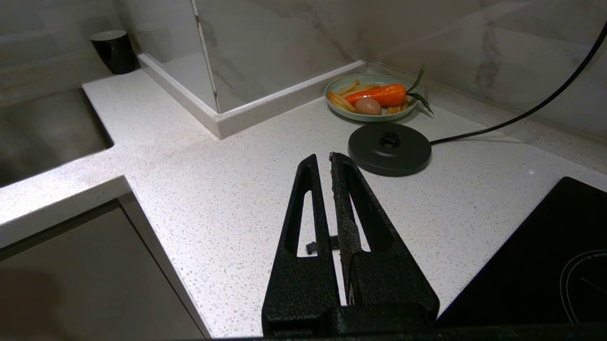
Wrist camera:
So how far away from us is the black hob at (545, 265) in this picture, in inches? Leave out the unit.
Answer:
14.1
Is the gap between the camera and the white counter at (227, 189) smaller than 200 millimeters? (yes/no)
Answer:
no
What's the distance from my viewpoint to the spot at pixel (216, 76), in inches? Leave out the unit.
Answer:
21.4
